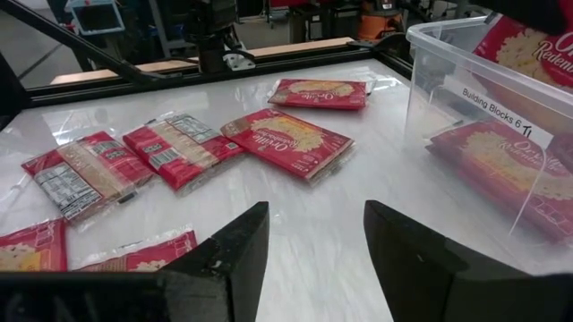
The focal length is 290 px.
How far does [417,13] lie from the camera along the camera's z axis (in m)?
2.849

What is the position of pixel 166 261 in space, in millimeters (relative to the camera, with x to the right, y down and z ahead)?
(-103, 85, 244)

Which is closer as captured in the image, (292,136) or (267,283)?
(267,283)

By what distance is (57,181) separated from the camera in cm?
33.2

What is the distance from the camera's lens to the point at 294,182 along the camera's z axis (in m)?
0.337

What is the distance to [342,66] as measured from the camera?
0.609 meters

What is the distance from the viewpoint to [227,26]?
0.543 meters

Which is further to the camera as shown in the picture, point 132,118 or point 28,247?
point 132,118

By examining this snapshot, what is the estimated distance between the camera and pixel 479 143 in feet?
0.871

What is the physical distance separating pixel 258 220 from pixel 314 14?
2.883 m

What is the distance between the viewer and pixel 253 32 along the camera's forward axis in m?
3.446

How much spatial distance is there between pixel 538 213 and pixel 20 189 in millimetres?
533

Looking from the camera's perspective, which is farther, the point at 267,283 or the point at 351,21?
the point at 351,21

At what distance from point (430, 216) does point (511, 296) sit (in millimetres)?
271

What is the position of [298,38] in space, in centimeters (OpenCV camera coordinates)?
(10.4, -120.1, 277.6)

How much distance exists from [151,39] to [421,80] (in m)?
2.699

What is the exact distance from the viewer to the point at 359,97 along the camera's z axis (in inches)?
18.29

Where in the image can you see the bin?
(430, 72)
